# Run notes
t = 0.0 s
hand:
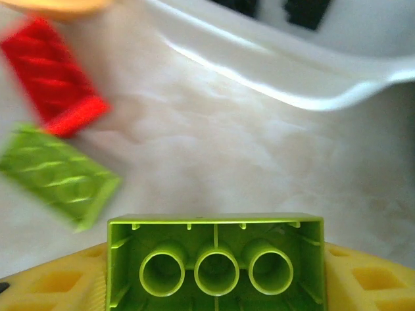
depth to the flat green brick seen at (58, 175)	0.135 metres.
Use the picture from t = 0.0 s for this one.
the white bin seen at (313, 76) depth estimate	0.097 metres.
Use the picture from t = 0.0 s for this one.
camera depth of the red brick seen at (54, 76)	0.138 metres.
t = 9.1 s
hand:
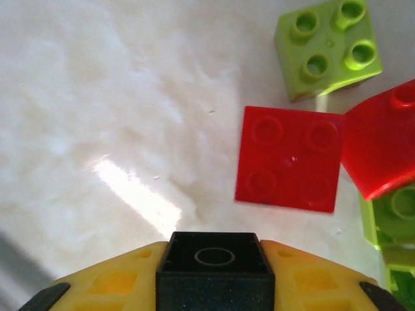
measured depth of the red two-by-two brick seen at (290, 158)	0.079 metres.
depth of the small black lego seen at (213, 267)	0.076 metres.
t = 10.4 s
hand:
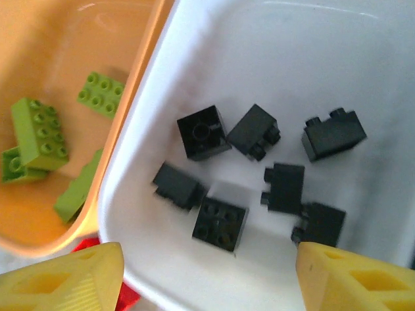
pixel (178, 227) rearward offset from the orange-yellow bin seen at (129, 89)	0.037 metres.
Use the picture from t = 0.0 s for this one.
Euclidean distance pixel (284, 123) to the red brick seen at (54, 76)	0.127 metres.
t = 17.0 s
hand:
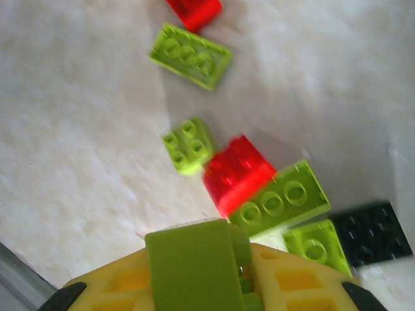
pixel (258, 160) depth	0.158 metres.
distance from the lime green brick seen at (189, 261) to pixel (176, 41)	0.189 metres.
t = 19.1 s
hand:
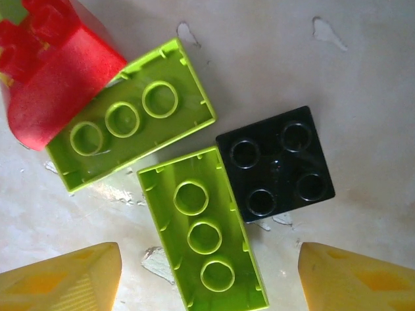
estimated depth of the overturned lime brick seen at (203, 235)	0.102 metres.
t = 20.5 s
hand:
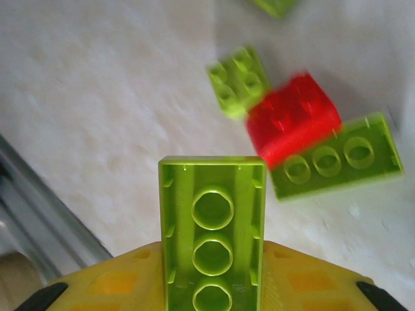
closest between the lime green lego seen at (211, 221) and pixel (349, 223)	The lime green lego seen at (211, 221).
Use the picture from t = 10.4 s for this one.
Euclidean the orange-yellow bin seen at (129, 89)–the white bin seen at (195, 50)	0.066 metres.
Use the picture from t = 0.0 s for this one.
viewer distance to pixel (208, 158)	0.143 metres.
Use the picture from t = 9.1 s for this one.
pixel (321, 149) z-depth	0.077 metres.
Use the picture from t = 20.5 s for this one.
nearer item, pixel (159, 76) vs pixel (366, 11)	Pixel (366, 11).
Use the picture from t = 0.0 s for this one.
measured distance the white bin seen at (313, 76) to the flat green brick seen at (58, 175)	0.131 metres.
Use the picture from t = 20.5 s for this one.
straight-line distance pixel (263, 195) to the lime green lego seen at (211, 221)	0.017 metres.
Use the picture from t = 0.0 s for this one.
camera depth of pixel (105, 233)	0.139 metres.
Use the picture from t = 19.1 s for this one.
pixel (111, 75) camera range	0.089 metres.
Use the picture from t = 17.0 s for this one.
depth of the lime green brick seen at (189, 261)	0.056 metres.
